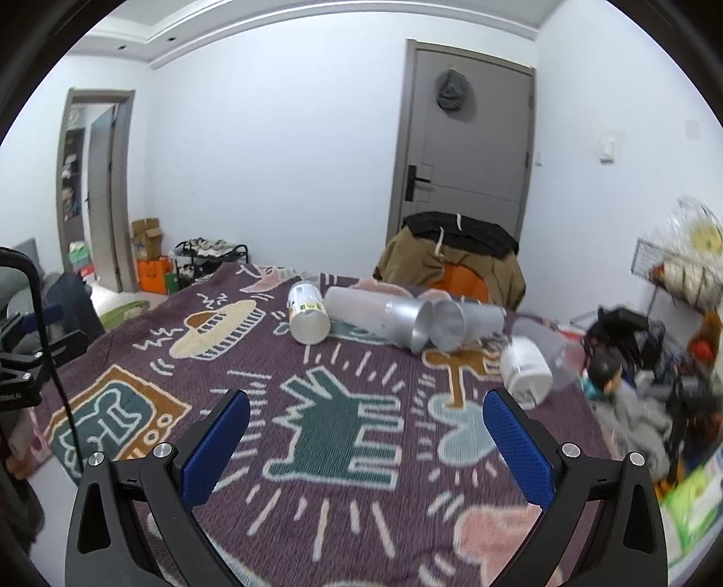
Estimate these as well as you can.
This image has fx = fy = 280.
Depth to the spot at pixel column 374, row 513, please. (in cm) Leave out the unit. 19.5
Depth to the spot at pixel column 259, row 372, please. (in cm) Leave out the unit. 35.3
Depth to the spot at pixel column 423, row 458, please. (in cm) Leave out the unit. 25.4
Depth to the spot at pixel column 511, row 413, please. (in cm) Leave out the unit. 8.5
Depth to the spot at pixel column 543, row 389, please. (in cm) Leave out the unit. 31.3
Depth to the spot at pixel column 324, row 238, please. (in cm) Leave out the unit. 184.0
